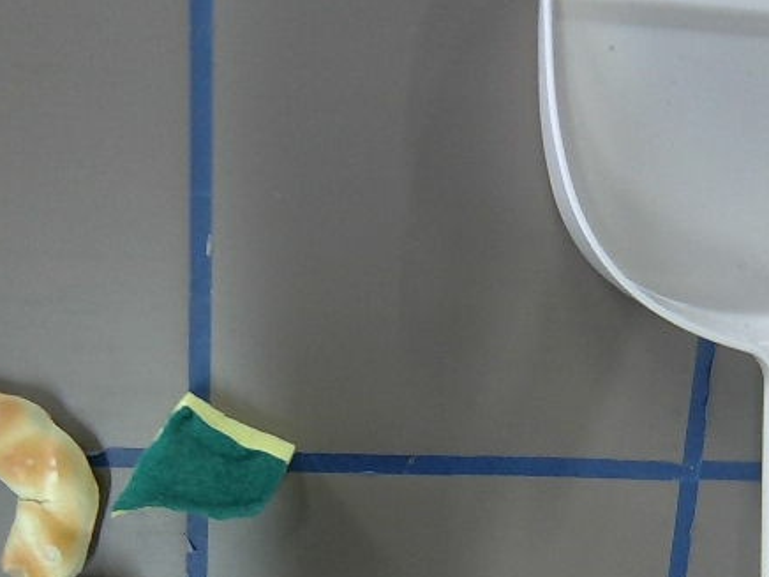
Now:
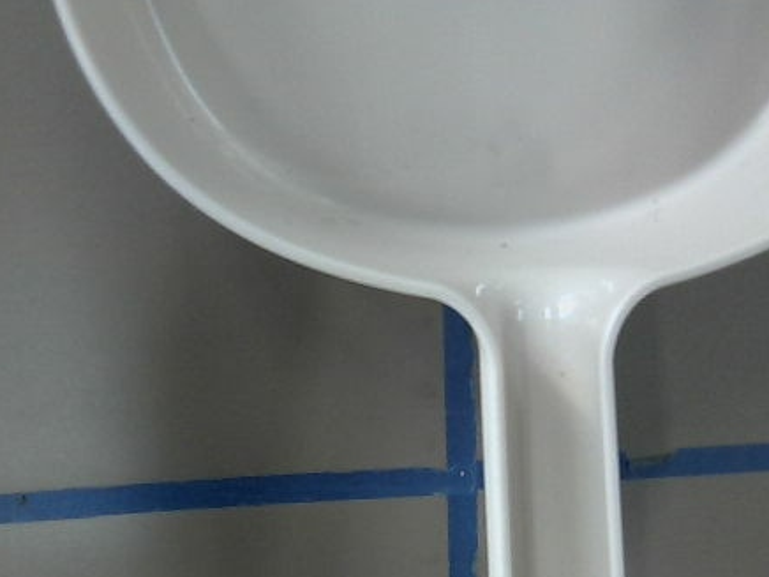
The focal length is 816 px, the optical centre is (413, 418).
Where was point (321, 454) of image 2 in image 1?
[606, 447]
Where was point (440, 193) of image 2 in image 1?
[702, 289]
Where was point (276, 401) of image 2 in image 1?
[583, 410]
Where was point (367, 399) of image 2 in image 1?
[639, 414]
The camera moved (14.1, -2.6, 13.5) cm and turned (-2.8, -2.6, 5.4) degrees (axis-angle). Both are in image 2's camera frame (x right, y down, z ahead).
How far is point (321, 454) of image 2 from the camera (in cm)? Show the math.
In image 1: (606, 447)
Lens distortion: small
Without the rotation = (606, 447) rotated by (2.8, 2.6, -5.4) degrees = (646, 387)
Parallax in x = 646 − 321 = 325 px
Pixels from centre = 646 − 413 = 233 px
Depth = (focal length × move right − pixels from centre × move ahead) ÷ parallax = (816 × 14.1 − 233 × 13.5) ÷ 325 = (11505.6 − 3145.5) ÷ 325 = 8360.1 ÷ 325 = 25.7 cm
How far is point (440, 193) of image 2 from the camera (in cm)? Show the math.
In image 1: (702, 289)
Lens distortion: small
Without the rotation = (702, 289) rotated by (2.8, 2.6, -5.4) degrees = (732, 216)
Parallax in x = 732 − 440 = 292 px
Pixels from centre = 732 − 413 = 319 px
Depth = (focal length × move right − pixels from centre × move ahead) ÷ parallax = (816 × 14.1 − 319 × 13.5) ÷ 292 = (11505.6 − 4306.5) ÷ 292 = 7199.1 ÷ 292 = 24.7 cm
